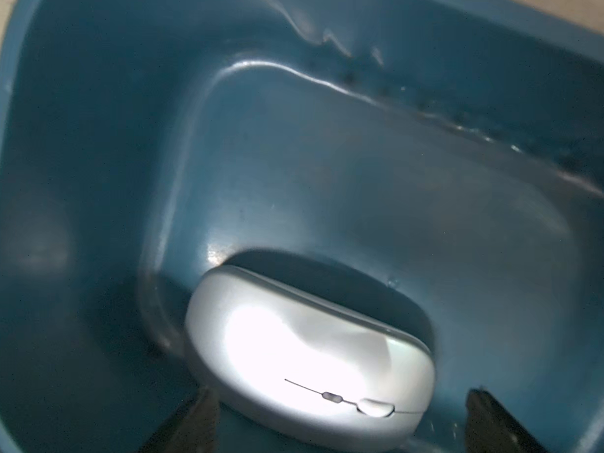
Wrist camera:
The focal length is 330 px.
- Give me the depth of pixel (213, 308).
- Close to 13.9 centimeters.
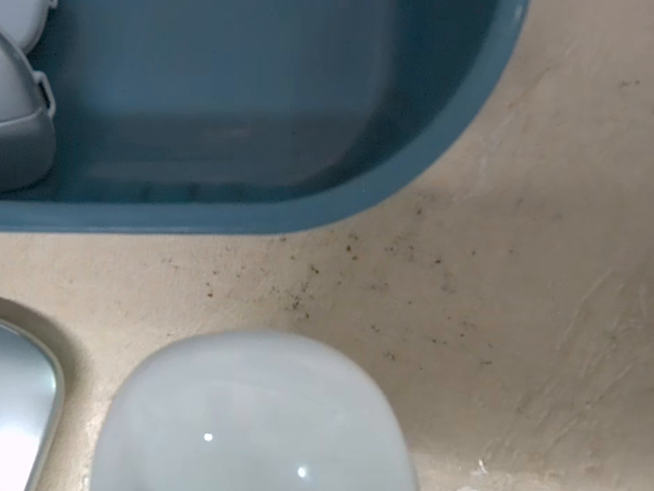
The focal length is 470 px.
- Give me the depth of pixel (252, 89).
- Close to 15.7 centimeters.
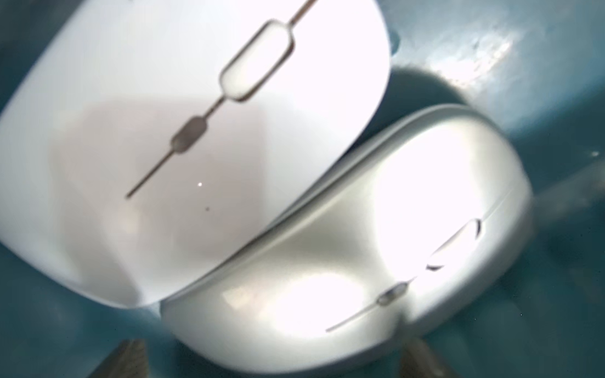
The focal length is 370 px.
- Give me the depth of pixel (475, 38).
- Close to 8.4 centimeters.
